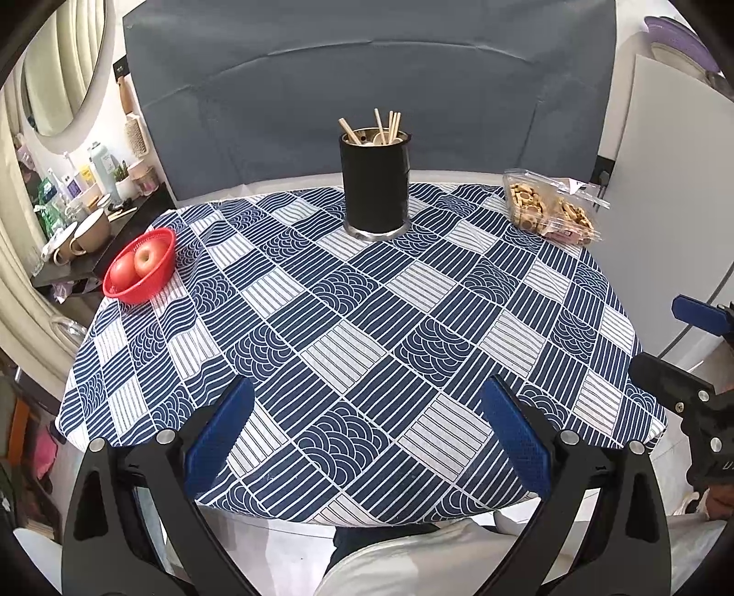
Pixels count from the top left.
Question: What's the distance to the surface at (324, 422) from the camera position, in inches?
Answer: 10.6

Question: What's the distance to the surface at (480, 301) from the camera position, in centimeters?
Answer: 36.0

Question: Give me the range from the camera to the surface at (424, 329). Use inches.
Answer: 13.3

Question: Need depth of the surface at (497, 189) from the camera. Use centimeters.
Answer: 55.8

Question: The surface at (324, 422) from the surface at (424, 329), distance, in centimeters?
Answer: 16.0

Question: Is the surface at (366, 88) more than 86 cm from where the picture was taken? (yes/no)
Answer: No.

